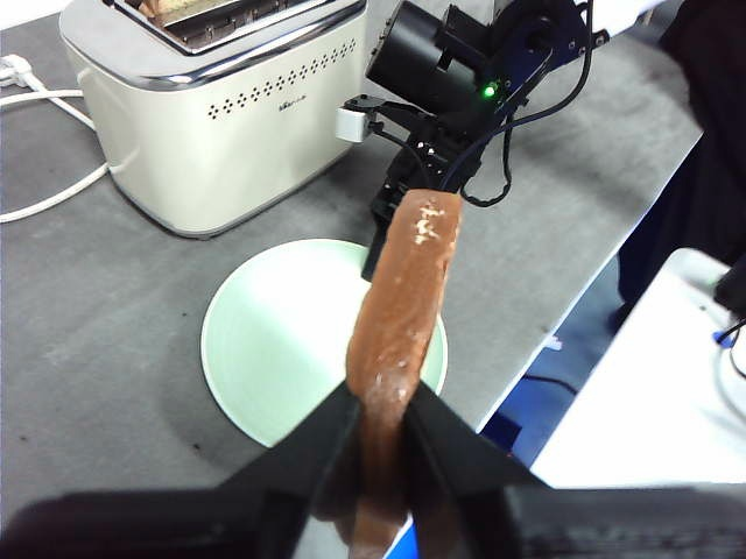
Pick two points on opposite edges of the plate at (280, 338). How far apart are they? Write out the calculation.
Real size ≈ 18.2 cm
Edge pixels: (250, 436), (303, 240)
Size in pixels = √((303 − 250)² + (436 − 240)²) = 203 px
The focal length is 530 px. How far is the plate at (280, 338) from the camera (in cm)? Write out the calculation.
Distance from the camera = focal length × real size ÷ size in pixels = 530 × 18.2 ÷ 203 = 47.5 cm
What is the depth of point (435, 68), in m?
0.390
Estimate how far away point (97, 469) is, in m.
0.383
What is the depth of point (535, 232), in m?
0.578
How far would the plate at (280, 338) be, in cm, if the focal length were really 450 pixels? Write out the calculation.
Distance from the camera = focal length × real size ÷ size in pixels = 450 × 18.2 ÷ 203 = 40.3 cm
